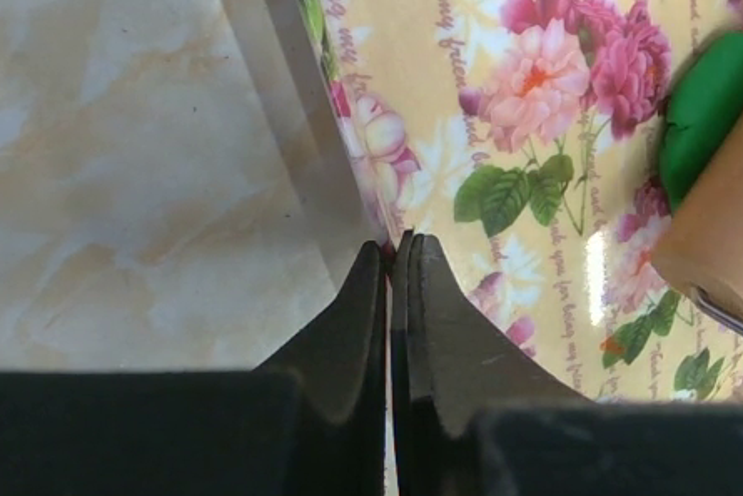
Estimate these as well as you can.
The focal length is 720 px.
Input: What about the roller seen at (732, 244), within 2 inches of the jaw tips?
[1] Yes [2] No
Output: 2
